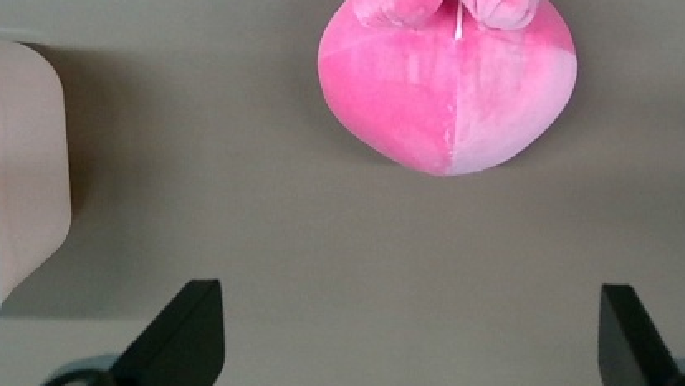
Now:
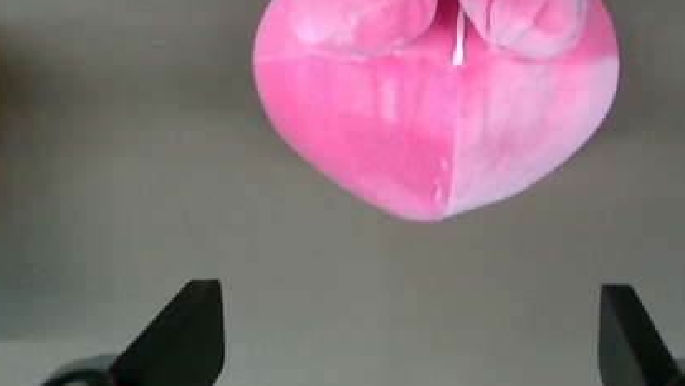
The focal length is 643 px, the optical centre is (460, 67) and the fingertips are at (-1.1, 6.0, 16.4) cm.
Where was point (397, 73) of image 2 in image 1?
[419, 48]
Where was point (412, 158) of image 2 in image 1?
[429, 108]
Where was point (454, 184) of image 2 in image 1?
[457, 127]
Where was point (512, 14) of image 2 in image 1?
out of view
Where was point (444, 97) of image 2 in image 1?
[449, 61]
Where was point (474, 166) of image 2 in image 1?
[471, 113]
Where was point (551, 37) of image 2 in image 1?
[513, 7]
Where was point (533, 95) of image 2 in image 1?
[510, 66]
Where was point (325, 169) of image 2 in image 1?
[366, 133]
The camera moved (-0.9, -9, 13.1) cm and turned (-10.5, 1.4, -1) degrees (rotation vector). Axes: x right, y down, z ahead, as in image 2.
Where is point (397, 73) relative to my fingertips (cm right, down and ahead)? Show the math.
Same point in image 1: (419, 48)
Lens distortion: small
Without the rotation = (419, 48) rotated by (10.5, -1.4, 1) degrees = (403, -73)
Disparity in y = -73 - 73 = -146 px
Pixels from centre = -73 - 67 = -140 px
Depth = (focal length * move down - pixels from centre * move ahead) / disparity = (643 * (-9) - (-140) * 13.1) / (-146) = (-5787 - (-1834)) / (-146) = -3953 / (-146) = 27.1 cm
Right of the camera = (x - centre x) * depth / focal length = (397 - 460) * 27.1 / 643 = -2.7 cm
Down from the camera = (y - centre y) * depth / focal length = (73 - 67) * 27.1 / 643 = 0.3 cm
From the fingertips = (right, down, depth) - fingertips = (-2.7, 0.3, 27.1) - (-1.1, 6.0, 16.4) = (-1.6, -5.7, 10.7) cm
Would closing now pinch that exact spot? no
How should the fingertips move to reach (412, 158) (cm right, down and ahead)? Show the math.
Same point in image 1: (429, 108)
Lens distortion: small
Without the rotation = (429, 108) rotated by (10.5, -1.4, 1) degrees = (413, -11)
Disparity in y = -11 - 158 = -169 px
Pixels from centre = -11 - 67 = -78 px
Depth = (focal length * move down - pixels from centre * move ahead) / disparity = (643 * (-9) - (-78) * 13.1) / (-169) = (-5787 - (-1021.8)) / (-169) = -4765.2 / (-169) = 28.2 cm
Right of the camera = (x - centre x) * depth / focal length = (412 - 460) * 28.2 / 643 = -2.1 cm
Down from the camera = (y - centre y) * depth / focal length = (158 - 67) * 28.2 / 643 = 4.0 cm
From the fingertips = (right, down, depth) - fingertips = (-2.1, 4.0, 28.2) - (-1.1, 6.0, 16.4) = (-1.0, -2.0, 11.8) cm
Would closing now pinch that exact spot? no
